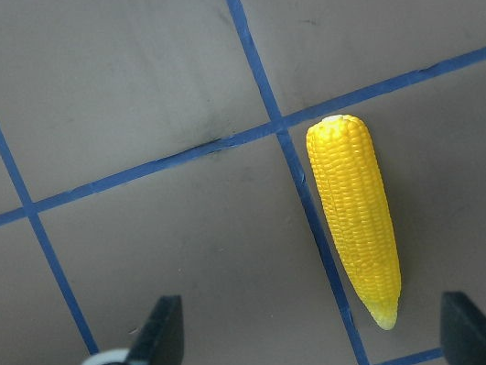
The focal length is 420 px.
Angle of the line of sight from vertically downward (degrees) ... 16
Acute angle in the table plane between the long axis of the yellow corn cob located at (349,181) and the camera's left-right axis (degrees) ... 73
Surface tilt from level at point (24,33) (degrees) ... 0
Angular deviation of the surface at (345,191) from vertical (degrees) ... 76
